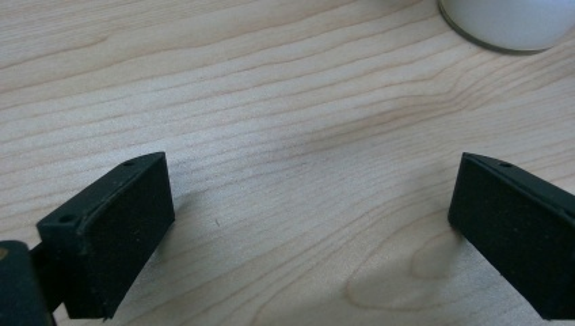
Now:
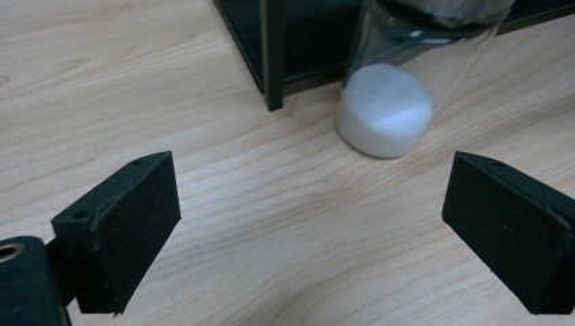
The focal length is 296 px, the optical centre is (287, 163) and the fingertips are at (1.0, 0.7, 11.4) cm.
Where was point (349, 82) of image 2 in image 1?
out of view
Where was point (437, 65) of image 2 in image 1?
out of view
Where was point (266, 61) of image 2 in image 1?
out of view
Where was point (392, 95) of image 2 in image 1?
out of view
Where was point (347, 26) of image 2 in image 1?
out of view
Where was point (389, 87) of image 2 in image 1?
out of view
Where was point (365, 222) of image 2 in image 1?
[493, 135]
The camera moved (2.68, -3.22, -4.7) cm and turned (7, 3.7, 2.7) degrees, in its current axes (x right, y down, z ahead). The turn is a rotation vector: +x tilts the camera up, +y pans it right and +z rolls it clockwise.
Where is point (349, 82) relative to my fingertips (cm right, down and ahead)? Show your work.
Match in image 1: out of view, so can't triangulate
Depth ≈ 16.0 cm
Right of the camera = (x - centre x) * depth / focal length = (349 - 287) * 16.0 / 296 = 3.4 cm
Down from the camera = (y - centre y) * depth / focal length = (82 - 163) * 16.0 / 296 = -4.4 cm
From the fingertips = (right, down, depth) - fingertips = (3.4, -4.4, 16.0) - (1.0, 0.7, 11.4) = (2.4, -5.1, 4.6) cm
If I closed now, would that point be between the fingertips? no
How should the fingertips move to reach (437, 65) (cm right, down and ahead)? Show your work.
Match in image 1: out of view, so can't triangulate
Depth ≈ 12.2 cm
Right of the camera = (x - centre x) * depth / focal length = (437 - 287) * 12.2 / 296 = 6.2 cm
Down from the camera = (y - centre y) * depth / focal length = (65 - 163) * 12.2 / 296 = -4.0 cm
From the fingertips = (right, down, depth) - fingertips = (6.2, -4.0, 12.2) - (1.0, 0.7, 11.4) = (5.2, -4.7, 0.8) cm
If I closed now, would that point be between the fingertips? no
